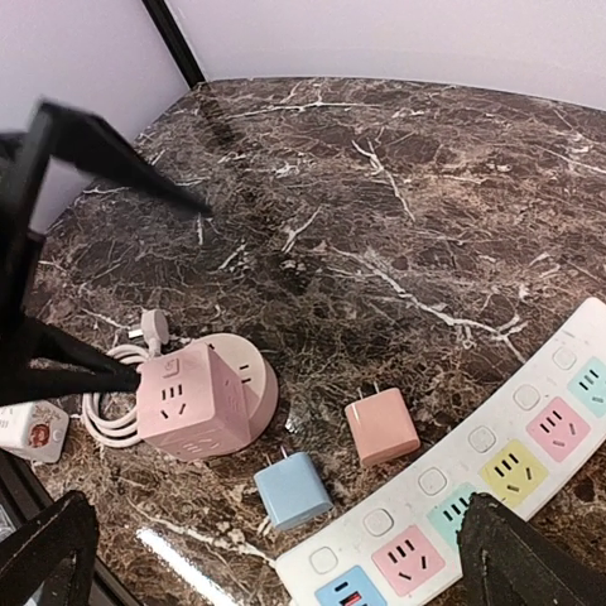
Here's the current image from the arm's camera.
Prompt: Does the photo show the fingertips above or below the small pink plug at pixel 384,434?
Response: Below.

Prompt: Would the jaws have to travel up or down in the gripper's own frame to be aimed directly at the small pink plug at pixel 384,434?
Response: Down.

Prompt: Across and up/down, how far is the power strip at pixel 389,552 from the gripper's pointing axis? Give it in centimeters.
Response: Right: 6.6 cm, down: 14.5 cm.

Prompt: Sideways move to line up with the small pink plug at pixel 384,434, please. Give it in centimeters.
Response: Right: 7.0 cm.

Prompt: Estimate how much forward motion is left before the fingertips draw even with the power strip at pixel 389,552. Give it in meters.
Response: Approx. 0.078 m.

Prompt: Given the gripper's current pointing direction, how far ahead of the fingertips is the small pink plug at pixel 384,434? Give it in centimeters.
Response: Approx. 14.9 cm.

